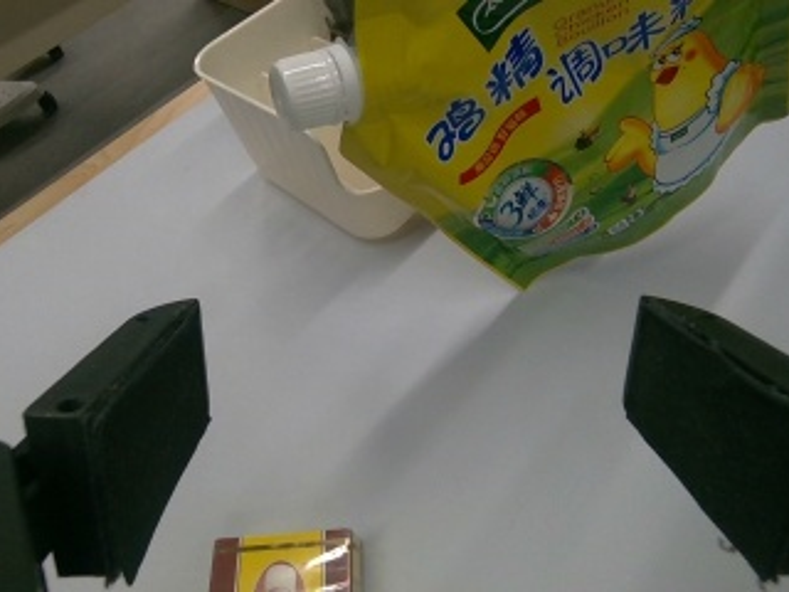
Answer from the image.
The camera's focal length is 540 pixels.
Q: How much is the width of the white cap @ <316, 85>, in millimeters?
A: 24
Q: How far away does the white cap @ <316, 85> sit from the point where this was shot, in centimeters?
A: 14.1
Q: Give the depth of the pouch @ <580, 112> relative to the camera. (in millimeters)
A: 180
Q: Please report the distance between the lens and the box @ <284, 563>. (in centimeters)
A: 21.2
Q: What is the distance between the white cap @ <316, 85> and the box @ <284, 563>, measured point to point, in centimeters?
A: 17.8
